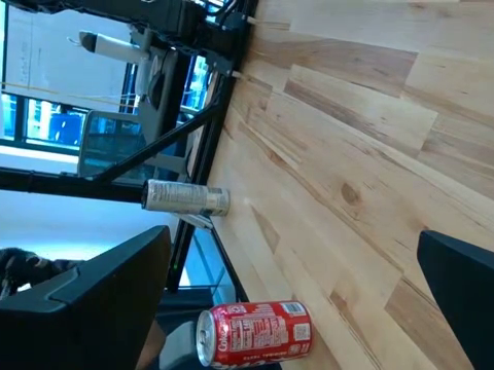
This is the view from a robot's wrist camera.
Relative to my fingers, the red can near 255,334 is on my left.
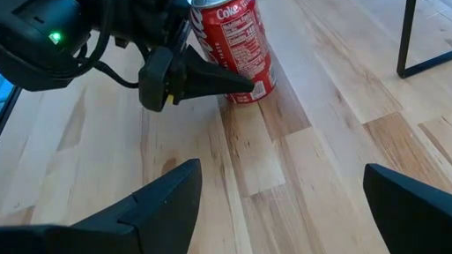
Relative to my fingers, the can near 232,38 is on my left.
